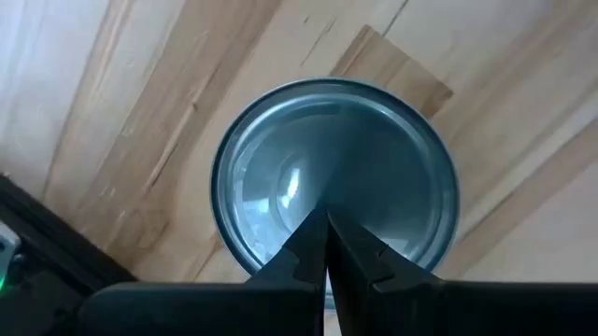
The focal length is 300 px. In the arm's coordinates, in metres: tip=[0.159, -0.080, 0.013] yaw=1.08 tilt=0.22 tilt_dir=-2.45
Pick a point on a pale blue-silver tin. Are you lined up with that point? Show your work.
Pale blue-silver tin: pixel (308, 168)
Where the gripper would land: (336, 195)
Error right in the image ~ -0.010 m
Error up in the image ~ 0.015 m
Image right, in the arm's axes = (cos(yaw), sin(yaw)) = (cos(1.08), sin(1.08)) = (0.471, 0.882)
Image up, in the arm's axes = (-sin(yaw), cos(yaw)) = (-0.882, 0.471)
Move = error right * image right + error up * image up = -0.010 * (0.471, 0.882) + 0.015 * (-0.882, 0.471) = (-0.018, -0.002) m
Goal = tip + move = (0.159, -0.080) + (-0.018, -0.002) = (0.141, -0.082) m
Length of the move = sqrt((-0.018)**2 + (-0.002)**2) = 0.018 m
Lined up (within 0.02 m)? 0.018 < 0.02, so yes
